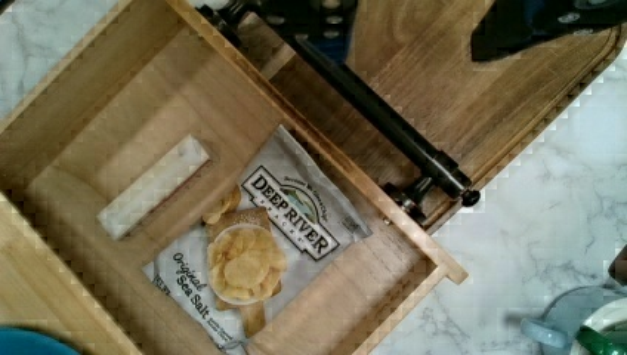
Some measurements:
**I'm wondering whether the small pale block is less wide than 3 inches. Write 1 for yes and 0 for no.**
1

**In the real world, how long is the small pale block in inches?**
4.5

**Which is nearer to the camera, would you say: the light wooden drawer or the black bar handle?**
black bar handle

